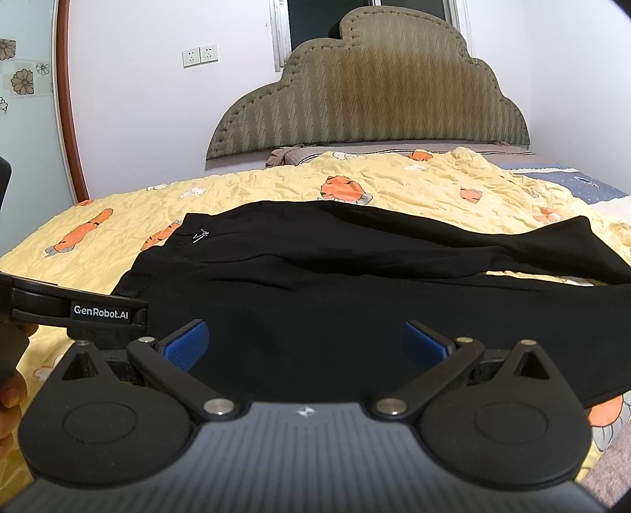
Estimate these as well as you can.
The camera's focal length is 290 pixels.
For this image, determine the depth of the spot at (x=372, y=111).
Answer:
about 1.35m
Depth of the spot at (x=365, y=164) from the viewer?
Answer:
about 0.75m
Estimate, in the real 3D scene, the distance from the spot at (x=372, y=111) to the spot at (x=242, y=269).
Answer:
about 1.34m
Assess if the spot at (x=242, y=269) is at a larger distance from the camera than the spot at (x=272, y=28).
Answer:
no
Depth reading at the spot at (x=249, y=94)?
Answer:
about 1.22m
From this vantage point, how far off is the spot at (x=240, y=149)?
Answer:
about 1.32m
